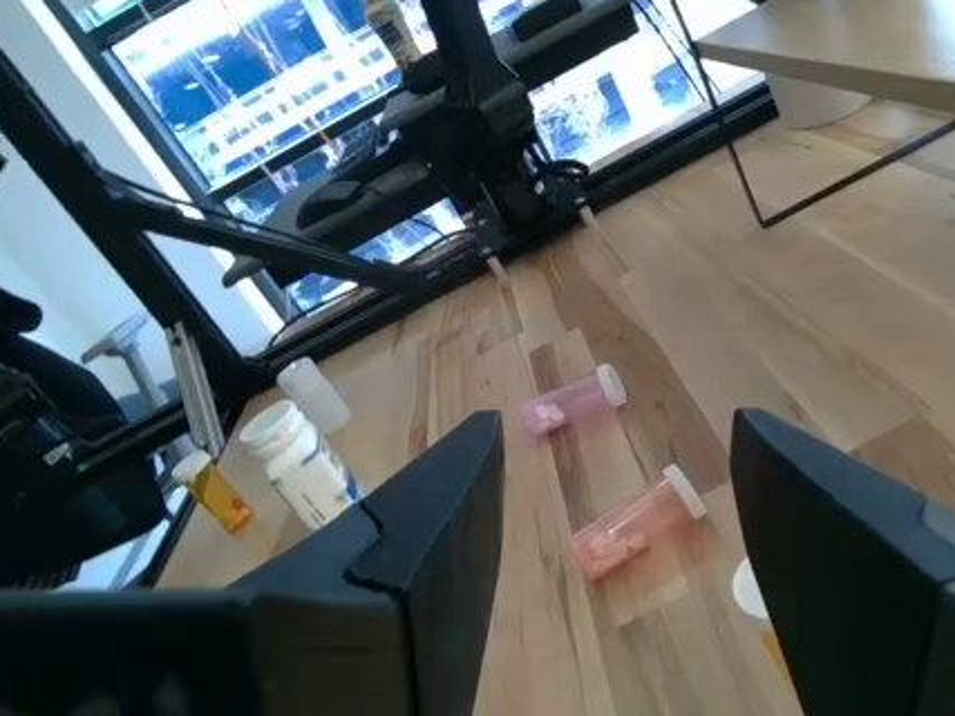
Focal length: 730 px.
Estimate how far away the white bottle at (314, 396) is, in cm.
60.2
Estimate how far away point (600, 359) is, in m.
0.498
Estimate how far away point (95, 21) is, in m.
2.307
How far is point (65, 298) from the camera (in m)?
2.235
